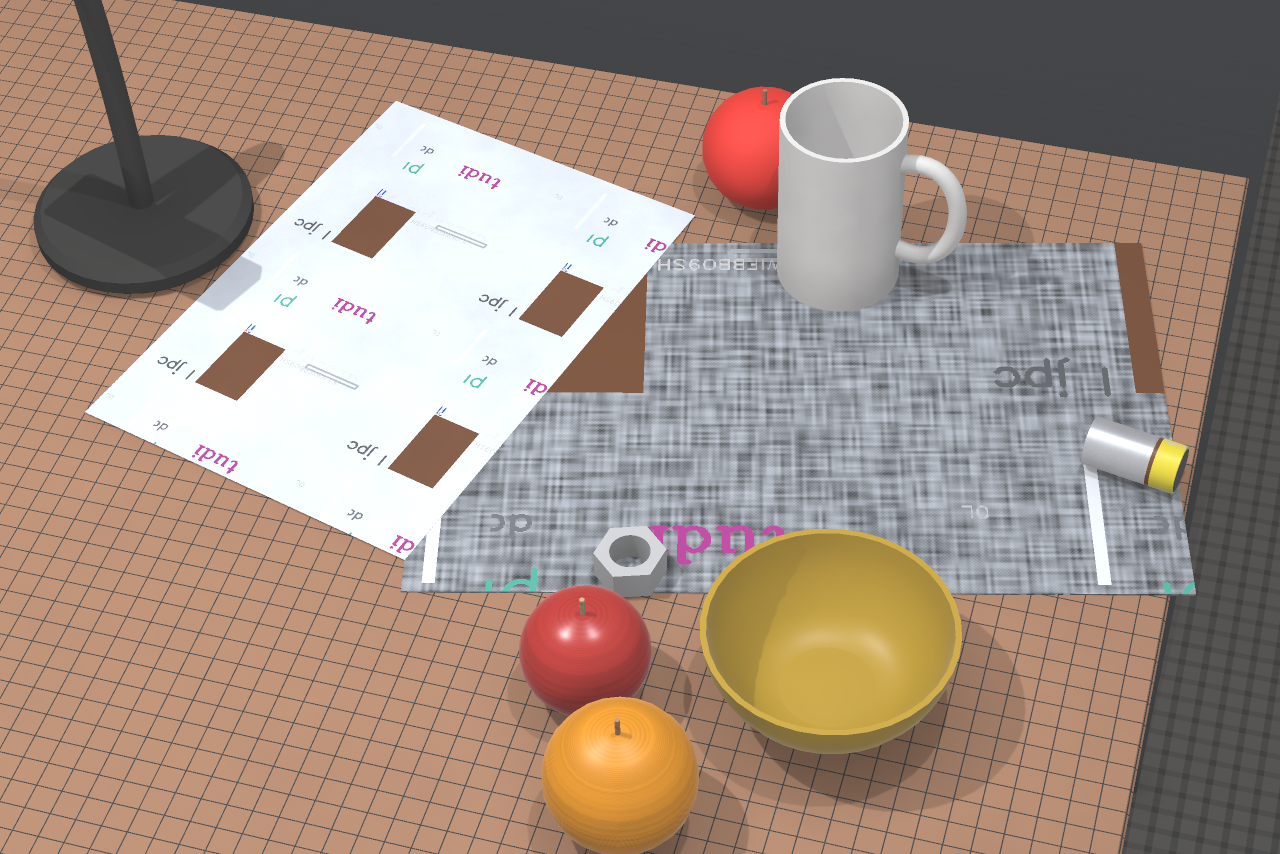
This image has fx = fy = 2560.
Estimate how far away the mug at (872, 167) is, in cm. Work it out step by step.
True span ≈ 12.4 cm
Edges: (870, 305), (874, 83)
Span in pixels = √((874 - 870)² + (305 - 83)²) = 222 px
Distance = focal length · true span / span in pixels = 2560 · 12.4 / 222 = 143.0 cm
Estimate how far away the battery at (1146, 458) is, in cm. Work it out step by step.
True span ≈ 5.2 cm
Edges: (1085, 438), (1183, 471)
Span in pixels = √((1183 - 1085)² + (471 - 438)²) = 103 px
Distance = focal length · true span / span in pixels = 2560 · 5.2 / 103 = 129.2 cm
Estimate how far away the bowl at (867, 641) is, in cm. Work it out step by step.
True span ≈ 12.3 cm
Edges: (701, 641), (961, 641)
Span in pixels = 961 - 701 = 260 px
Distance = focal length · true span / span in pixels = 2560 · 12.3 / 260 = 121.1 cm
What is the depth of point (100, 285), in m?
1.440
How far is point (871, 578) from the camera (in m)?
1.258
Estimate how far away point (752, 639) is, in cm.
125.3
